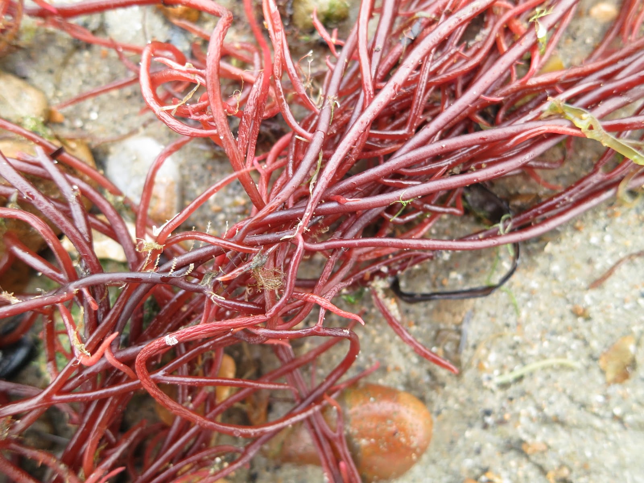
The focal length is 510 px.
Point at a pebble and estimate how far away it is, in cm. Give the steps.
Position in the image: (136, 172)
Edge pixels: (116, 143), (177, 212)
Size in the image = √((177 − 116)² + (212 − 143)²) = 92 px
Physical size ≈ 1.7 cm
Depth = focal length × physical size / size in the image = 510 × 1.7 / 92 = 9.4 cm
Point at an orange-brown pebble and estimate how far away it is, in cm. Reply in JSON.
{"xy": [180, 13], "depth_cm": 9.3}
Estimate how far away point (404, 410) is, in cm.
9.1
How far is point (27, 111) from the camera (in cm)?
8.9
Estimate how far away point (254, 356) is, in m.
0.097
